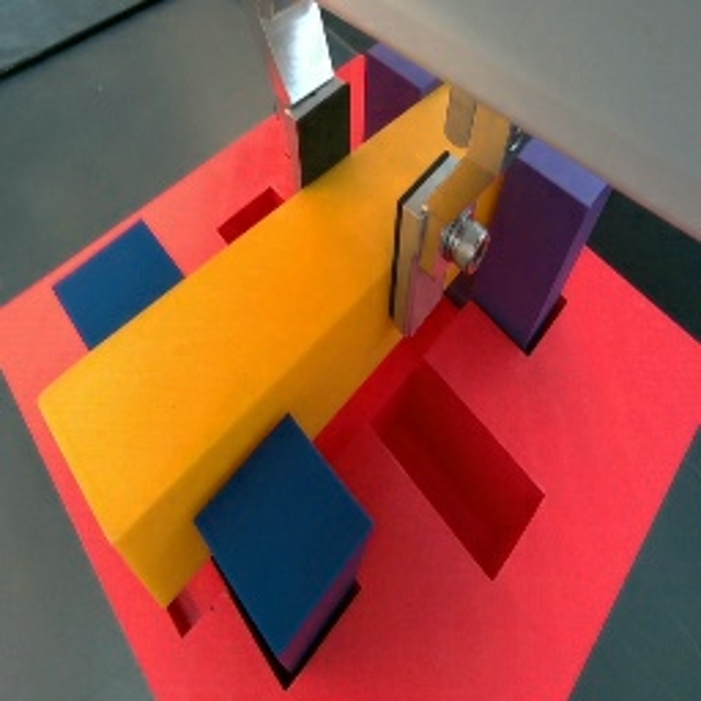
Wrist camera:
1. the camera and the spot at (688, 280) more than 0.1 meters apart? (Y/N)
Y
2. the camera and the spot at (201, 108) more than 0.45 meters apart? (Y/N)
N
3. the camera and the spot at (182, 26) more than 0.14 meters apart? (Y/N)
Y
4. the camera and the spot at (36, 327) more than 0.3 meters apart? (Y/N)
N
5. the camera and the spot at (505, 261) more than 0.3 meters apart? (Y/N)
N
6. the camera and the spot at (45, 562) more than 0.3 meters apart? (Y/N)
N
